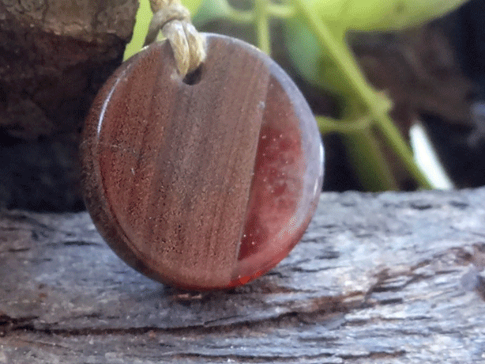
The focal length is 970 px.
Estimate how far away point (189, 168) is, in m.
0.123
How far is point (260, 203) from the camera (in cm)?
12.5
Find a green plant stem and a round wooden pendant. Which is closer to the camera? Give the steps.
Green plant stem: pixel (354, 79), depth ≈ 17.2 cm
Round wooden pendant: pixel (201, 164), depth ≈ 12.4 cm
Comparison: 12.4 < 17.2
Answer: round wooden pendant
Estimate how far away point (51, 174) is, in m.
0.161
